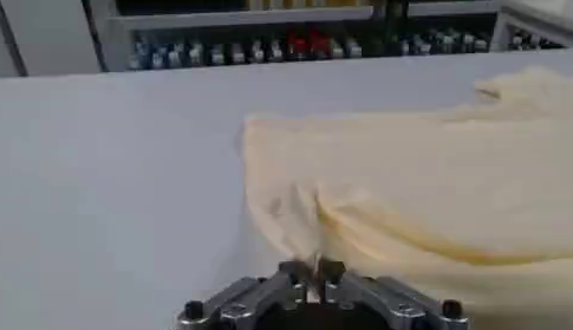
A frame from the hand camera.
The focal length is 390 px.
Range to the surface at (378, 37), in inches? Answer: 54.2
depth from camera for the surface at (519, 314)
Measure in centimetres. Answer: 22.7
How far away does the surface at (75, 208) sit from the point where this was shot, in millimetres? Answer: 340
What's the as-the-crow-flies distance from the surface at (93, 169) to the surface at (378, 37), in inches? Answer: 47.2
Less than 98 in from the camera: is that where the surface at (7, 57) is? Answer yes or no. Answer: Yes
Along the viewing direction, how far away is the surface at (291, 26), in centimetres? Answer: 152.4
